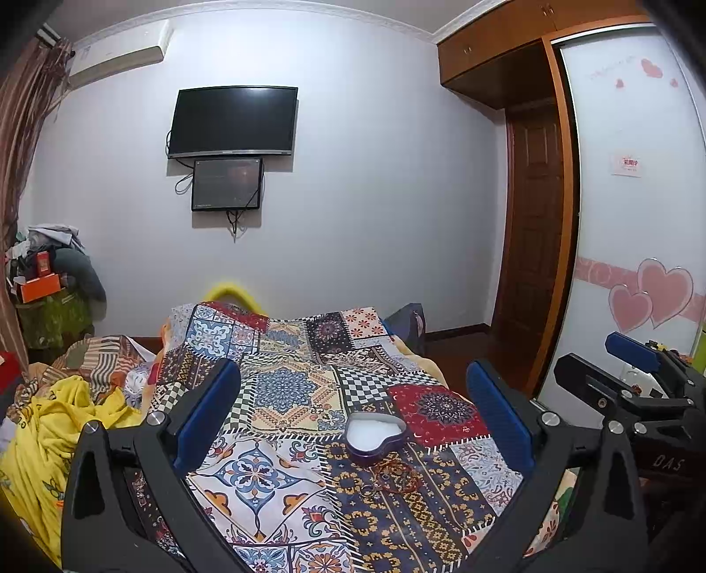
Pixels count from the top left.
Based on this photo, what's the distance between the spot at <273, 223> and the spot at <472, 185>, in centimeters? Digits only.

150.4

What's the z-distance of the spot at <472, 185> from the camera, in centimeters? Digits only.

187.4

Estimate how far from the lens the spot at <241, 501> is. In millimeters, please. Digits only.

215

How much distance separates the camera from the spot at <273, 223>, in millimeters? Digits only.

1479

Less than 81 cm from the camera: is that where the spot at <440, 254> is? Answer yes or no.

no

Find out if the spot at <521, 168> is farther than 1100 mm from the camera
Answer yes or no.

yes

